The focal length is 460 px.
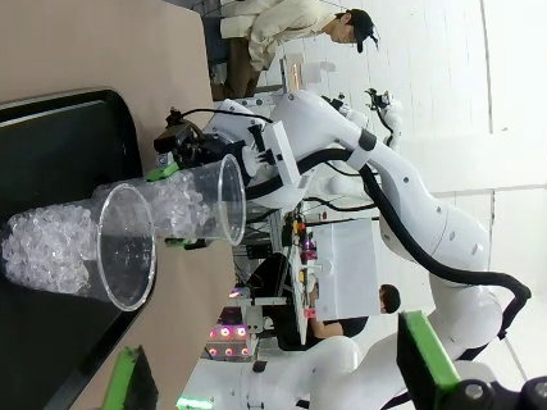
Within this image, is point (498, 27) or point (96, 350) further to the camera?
point (498, 27)

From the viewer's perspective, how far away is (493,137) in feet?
11.704

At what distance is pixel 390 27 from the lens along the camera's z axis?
11.410 feet

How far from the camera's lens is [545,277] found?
3.798 meters

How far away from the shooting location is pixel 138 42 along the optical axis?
1.891 feet

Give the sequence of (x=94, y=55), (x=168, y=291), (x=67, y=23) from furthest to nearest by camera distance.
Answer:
1. (x=168, y=291)
2. (x=94, y=55)
3. (x=67, y=23)

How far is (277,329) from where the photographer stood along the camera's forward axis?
3.096 m

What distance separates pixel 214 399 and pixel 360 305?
1.869m

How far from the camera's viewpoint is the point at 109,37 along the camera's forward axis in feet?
1.632

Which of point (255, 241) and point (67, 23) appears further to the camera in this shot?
point (255, 241)

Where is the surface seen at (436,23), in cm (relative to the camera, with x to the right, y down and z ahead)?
(132.0, -147.7, 340.1)

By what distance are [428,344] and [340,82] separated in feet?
12.238

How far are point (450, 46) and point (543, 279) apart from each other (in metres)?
2.306

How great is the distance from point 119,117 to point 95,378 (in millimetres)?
297

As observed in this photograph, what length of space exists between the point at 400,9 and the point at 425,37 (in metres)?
0.308

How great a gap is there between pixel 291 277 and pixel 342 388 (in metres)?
1.955

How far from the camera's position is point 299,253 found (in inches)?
113.24

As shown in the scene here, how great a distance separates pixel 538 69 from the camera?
332.8 centimetres

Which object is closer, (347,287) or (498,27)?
(347,287)

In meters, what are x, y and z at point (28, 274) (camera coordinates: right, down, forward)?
(-0.183, 0.051, 0.310)

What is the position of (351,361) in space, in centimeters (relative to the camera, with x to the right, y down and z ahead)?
(16.0, 31.9, 89.3)

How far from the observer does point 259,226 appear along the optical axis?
269.9 cm

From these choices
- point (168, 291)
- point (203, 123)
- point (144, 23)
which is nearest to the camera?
point (144, 23)
